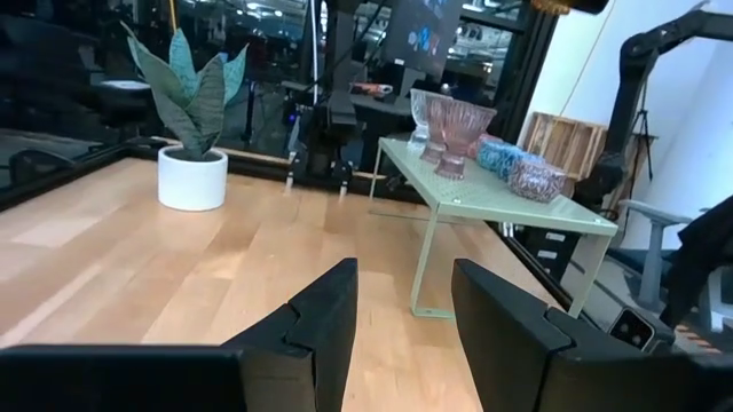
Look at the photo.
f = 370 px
<question>What's the z-distance of the point at <194, 394> from the camera in centimetres?</question>
<answer>About 3.6 cm</answer>
<question>How far from the camera would you say the point at <581, 196> is in centimetres?</question>
<answer>About 82.6 cm</answer>
<question>What distance separates the point at <538, 224> from the point at <558, 304> in centimetres?</question>
<answer>About 18.3 cm</answer>
<question>Find the depth of the point at <444, 46>. In centimetres, please.</question>
<answer>About 150.7 cm</answer>
<question>From the camera's point of view, is the point at <10, 300> more than 50 cm away?</question>
<answer>No</answer>
<question>What depth would a depth sensor at the camera report for the point at <707, 243> in centimetres?</question>
<answer>About 124.5 cm</answer>
<question>Report the depth value at the point at <558, 304>. In centimetres, please.</question>
<answer>About 50.6 cm</answer>
